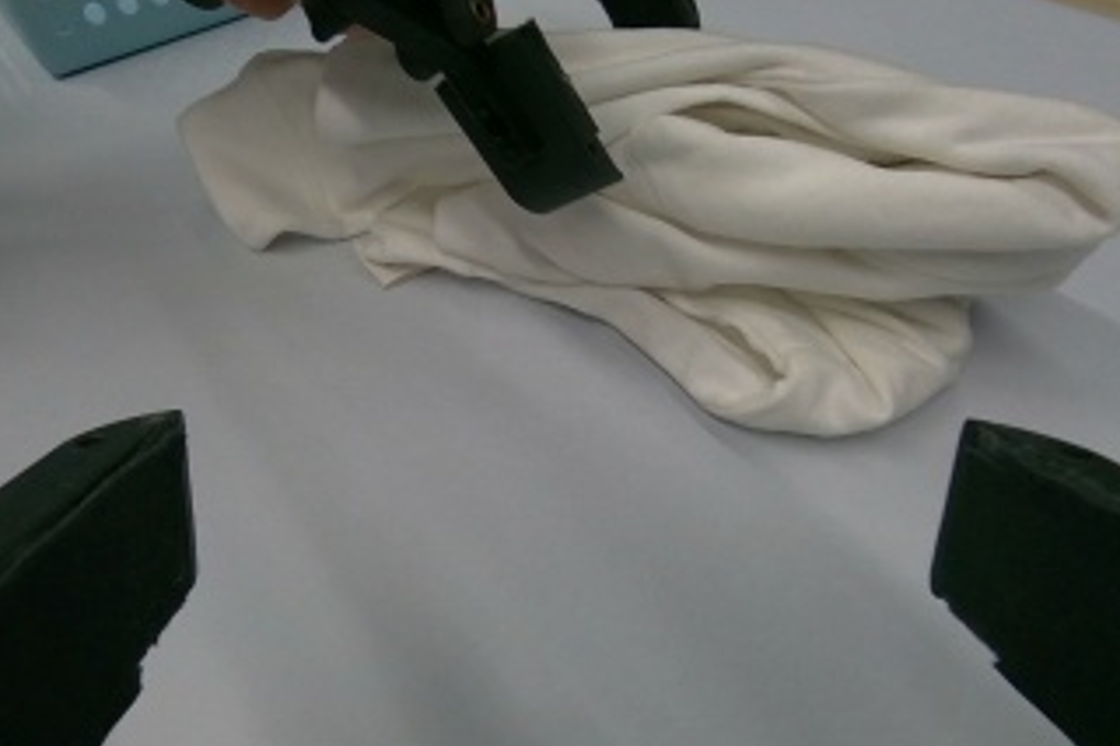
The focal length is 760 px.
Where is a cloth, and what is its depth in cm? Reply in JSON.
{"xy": [799, 187], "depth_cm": 17.2}
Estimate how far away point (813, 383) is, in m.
0.184
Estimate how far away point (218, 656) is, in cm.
16.5
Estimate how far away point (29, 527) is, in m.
0.063
